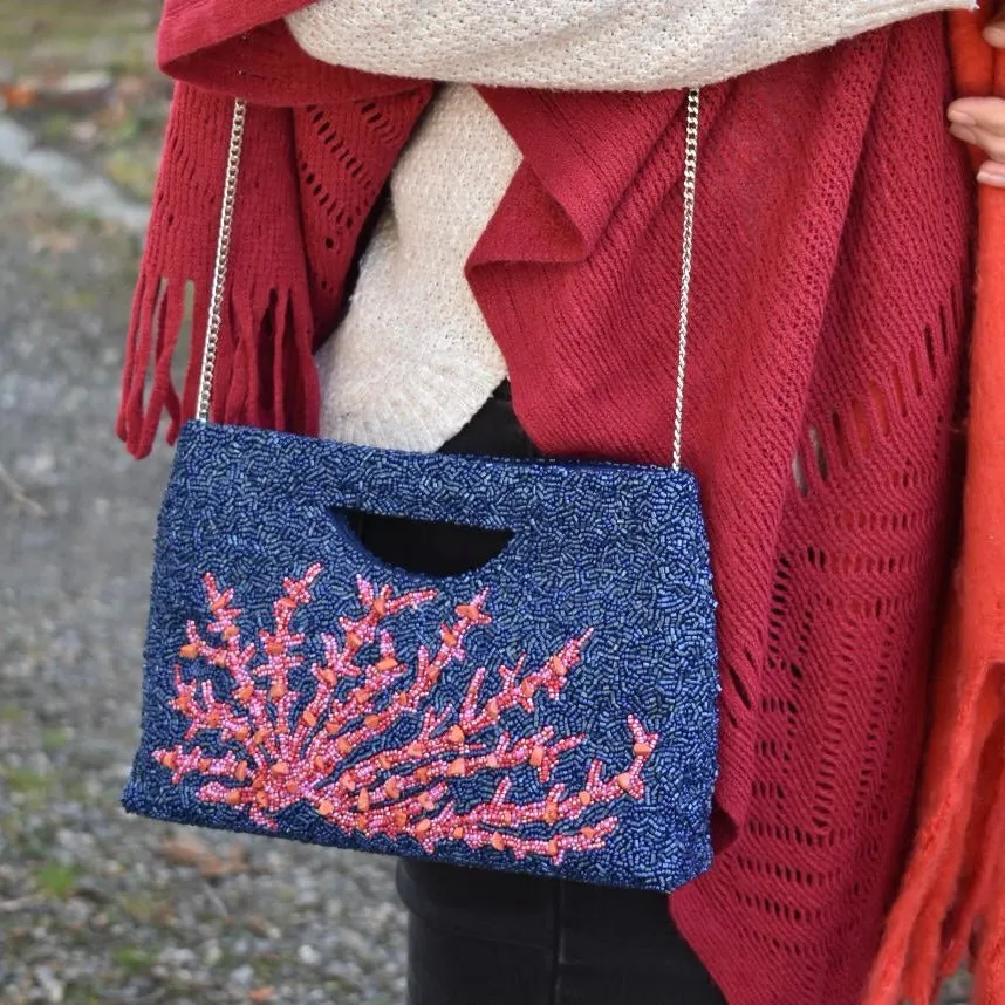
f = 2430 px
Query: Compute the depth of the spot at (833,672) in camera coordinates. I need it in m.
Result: 1.12 m
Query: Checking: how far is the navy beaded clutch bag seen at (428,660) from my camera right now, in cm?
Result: 110 cm
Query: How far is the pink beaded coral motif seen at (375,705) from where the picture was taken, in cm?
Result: 111 cm
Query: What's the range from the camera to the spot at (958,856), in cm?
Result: 115 cm
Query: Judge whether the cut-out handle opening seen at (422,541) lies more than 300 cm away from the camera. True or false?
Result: False
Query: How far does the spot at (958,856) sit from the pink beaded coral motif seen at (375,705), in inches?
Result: 11 in
